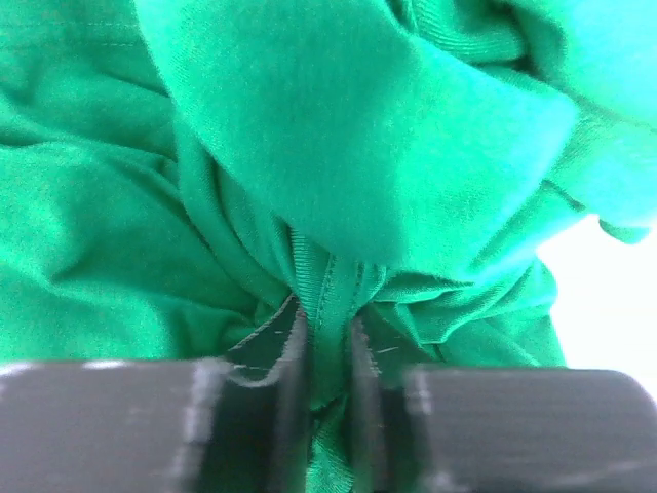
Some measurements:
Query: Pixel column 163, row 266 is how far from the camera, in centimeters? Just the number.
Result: 13.8
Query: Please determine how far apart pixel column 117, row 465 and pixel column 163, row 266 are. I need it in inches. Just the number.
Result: 4.6
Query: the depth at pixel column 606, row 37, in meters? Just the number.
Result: 0.084
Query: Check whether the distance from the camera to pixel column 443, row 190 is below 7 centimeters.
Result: nope
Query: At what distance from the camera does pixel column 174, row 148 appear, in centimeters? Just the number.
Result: 14.4
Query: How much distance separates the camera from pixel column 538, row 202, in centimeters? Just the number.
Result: 10.7
